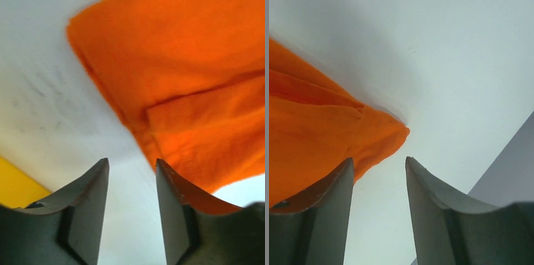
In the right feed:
What left-right shift would put the TCP in line with the t-shirt at x=269, y=144? Tell me briefly.
Answer:
For the t-shirt at x=269, y=144: 3.3 inches to the left.
In the direction the gripper is pointing, how far off is the t-shirt at x=269, y=144? Tell me briefly.
Answer:
0.6 inches more.
